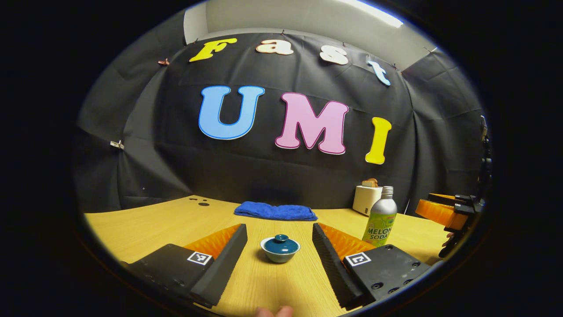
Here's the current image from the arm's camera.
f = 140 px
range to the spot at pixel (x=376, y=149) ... 75.0 centimeters
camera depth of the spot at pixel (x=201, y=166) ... 66.8 centimeters
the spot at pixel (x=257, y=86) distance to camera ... 66.8 centimeters
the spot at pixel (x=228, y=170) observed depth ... 68.6 centimeters
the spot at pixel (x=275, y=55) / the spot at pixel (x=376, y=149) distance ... 93.6 centimeters
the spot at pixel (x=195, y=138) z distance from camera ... 64.5 centimeters
